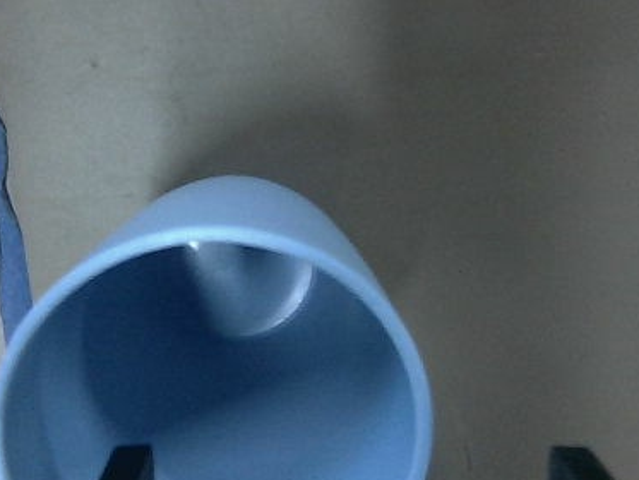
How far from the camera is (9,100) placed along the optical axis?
224 mm

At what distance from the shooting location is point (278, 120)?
231mm

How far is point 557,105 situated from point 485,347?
78 mm

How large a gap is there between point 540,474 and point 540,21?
14.5cm

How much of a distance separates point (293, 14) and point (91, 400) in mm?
117

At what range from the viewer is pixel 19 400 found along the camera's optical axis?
0.491 feet

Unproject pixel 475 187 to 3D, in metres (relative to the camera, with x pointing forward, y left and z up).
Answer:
(0.240, -0.047, 0.016)

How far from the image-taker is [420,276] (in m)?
0.25

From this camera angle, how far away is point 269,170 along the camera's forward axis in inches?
9.24

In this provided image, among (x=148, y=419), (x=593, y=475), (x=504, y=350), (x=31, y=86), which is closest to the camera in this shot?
(x=593, y=475)

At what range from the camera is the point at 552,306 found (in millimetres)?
252

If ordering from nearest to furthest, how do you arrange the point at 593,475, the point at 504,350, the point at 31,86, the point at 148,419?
the point at 593,475
the point at 148,419
the point at 31,86
the point at 504,350

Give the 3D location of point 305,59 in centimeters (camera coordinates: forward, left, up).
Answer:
(22.7, 0.4, 5.2)

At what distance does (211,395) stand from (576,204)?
12.2 centimetres

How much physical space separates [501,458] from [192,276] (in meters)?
0.12

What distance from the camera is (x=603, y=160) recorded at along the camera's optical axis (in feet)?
0.79

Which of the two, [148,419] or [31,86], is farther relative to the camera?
[31,86]

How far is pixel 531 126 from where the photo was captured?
0.775 ft

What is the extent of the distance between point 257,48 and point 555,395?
0.14 m

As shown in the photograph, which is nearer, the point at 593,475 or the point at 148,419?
the point at 593,475

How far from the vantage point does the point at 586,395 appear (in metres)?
0.26

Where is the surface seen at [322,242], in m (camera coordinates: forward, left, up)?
(0.160, -0.001, 0.000)
